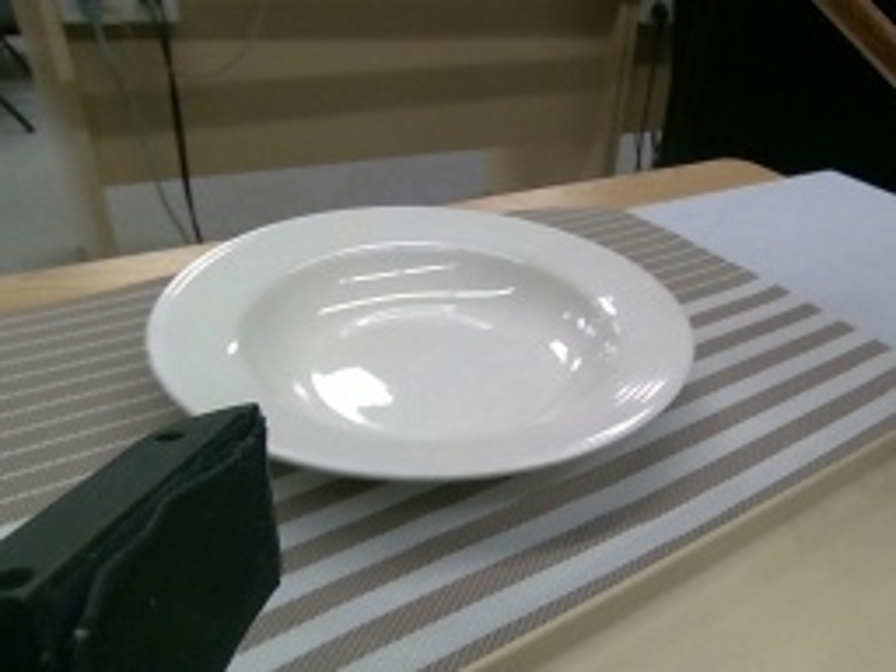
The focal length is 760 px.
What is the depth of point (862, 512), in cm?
28.2
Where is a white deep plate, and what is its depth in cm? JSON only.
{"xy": [446, 341], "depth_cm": 34.1}
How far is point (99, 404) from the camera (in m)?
0.292
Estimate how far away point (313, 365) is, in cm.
31.1
